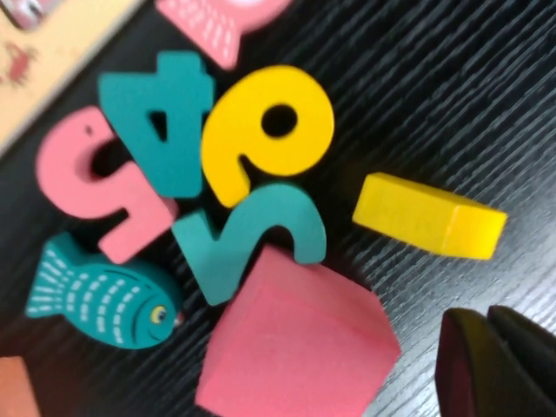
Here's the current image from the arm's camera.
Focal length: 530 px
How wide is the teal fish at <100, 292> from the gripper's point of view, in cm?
approximately 2.1 centimetres
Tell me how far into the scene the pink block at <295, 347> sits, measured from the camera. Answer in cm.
approximately 11.8 centimetres
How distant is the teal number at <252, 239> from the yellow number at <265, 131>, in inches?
approximately 1.1 inches
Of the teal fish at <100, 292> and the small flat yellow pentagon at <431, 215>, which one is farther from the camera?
the teal fish
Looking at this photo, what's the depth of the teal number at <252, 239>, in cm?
approximately 13.8 centimetres
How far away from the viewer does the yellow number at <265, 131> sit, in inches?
approximately 5.6 inches
